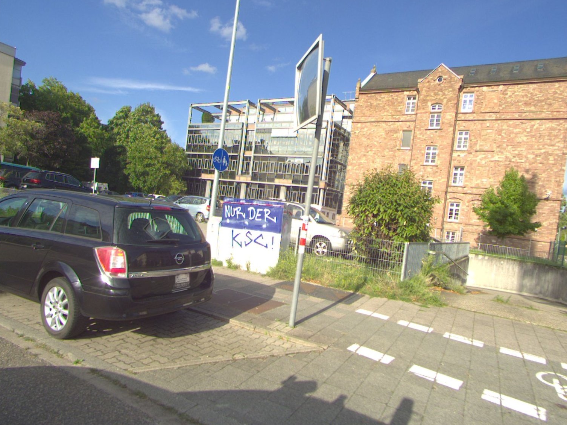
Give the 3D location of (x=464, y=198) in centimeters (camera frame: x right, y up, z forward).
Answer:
(1949, 149, 4007)

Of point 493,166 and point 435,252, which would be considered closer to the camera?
point 435,252

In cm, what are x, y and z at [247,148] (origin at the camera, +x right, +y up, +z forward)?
(-551, 932, 5675)

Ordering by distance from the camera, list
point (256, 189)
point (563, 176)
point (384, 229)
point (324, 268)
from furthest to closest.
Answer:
point (256, 189), point (563, 176), point (384, 229), point (324, 268)

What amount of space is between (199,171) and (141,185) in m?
13.0

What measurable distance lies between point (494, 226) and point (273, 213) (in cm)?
2873

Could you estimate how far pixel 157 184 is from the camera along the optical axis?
51068mm

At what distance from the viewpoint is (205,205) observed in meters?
22.1

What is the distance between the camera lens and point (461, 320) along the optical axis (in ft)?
20.6

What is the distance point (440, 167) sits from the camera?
40976 millimetres

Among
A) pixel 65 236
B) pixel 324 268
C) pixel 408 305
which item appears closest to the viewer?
pixel 65 236

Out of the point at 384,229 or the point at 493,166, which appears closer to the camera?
the point at 384,229

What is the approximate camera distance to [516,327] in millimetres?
6184

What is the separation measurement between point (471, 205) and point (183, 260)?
1631 inches

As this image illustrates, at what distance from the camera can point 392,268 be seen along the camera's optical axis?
965 centimetres

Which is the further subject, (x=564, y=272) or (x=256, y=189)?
(x=256, y=189)

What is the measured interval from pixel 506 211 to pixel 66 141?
48166 millimetres

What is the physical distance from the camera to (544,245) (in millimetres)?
36026

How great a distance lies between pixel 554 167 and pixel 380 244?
1398 inches

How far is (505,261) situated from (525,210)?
4.86m

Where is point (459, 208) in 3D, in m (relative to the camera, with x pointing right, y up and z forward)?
(19.29, 0.44, 40.54)

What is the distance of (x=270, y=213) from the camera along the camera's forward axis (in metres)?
8.52

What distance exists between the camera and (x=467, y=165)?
40.1 m
